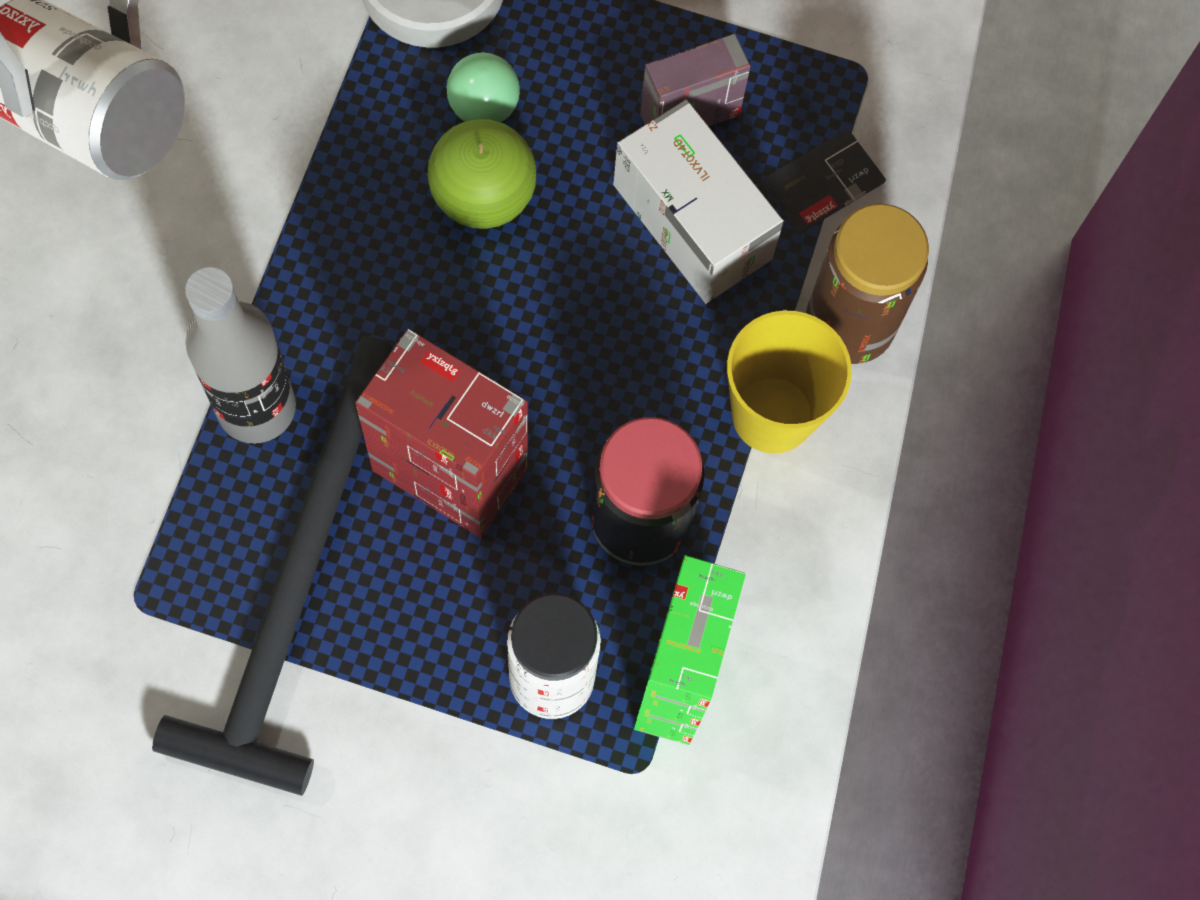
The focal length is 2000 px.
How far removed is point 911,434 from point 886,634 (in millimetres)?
241

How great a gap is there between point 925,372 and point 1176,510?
73.4cm

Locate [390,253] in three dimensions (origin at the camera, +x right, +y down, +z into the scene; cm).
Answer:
(-16.2, -15.2, 154.1)

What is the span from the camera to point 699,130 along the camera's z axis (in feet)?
4.92

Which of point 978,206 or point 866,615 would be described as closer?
point 866,615

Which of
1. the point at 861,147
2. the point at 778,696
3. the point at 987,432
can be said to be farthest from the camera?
the point at 987,432

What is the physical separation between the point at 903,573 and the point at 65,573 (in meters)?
1.10

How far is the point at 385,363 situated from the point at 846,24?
0.52m

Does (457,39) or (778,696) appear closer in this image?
(778,696)

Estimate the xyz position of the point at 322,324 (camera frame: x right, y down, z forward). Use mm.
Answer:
(-211, -96, 1522)

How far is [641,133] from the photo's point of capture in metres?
1.50

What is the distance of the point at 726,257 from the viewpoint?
1.47m

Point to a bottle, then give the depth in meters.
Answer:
(237, 360), 1.345 meters

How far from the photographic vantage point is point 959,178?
2.43 metres

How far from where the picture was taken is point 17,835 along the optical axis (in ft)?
4.59

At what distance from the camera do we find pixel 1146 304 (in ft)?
6.31

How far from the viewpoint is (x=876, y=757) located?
2.21 meters

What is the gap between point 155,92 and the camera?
3.762 feet
